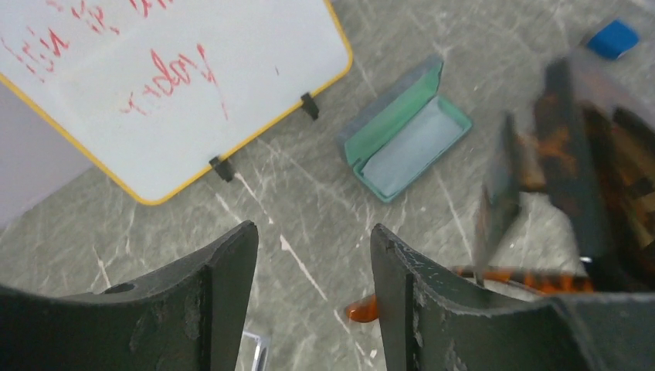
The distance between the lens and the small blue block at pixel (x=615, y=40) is 435 mm.
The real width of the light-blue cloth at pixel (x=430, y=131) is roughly 56 mm.
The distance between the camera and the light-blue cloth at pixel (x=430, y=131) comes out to 441 mm.
